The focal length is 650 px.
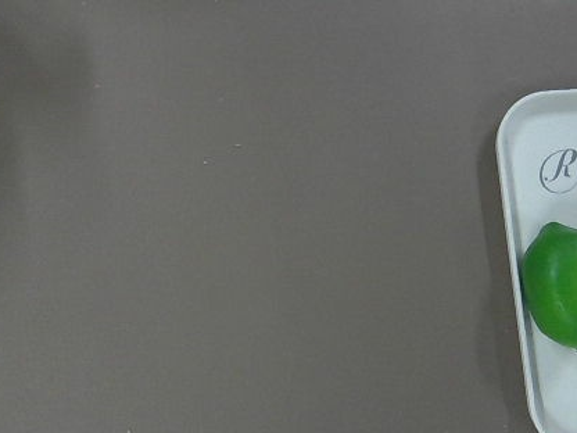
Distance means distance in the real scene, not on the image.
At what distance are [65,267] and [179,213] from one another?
0.07 m

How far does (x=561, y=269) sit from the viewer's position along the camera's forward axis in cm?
34.2

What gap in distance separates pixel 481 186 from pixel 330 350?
13.6 centimetres

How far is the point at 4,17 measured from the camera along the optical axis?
394mm

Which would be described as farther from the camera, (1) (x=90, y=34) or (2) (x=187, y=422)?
(1) (x=90, y=34)

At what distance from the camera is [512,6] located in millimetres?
406

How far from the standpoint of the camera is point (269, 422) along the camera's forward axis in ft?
1.22

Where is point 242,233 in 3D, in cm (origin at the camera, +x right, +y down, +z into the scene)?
(-2.7, 1.0, 38.4)

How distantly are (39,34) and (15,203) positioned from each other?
0.334ft

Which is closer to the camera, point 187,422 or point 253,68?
point 187,422

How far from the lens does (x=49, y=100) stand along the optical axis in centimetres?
38.9

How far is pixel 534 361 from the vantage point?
1.241 ft

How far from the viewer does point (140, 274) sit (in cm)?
37.9

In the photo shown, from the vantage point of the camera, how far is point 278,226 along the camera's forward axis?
0.39m

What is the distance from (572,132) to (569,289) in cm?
11.2

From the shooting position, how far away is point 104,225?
0.38 m

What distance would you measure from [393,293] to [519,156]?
11.7 cm

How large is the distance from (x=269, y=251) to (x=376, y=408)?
110 mm

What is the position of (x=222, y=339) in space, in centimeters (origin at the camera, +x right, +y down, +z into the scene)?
(-3.8, 7.1, 37.6)

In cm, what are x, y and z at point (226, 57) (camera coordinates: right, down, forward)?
(-3.7, -9.7, 39.6)
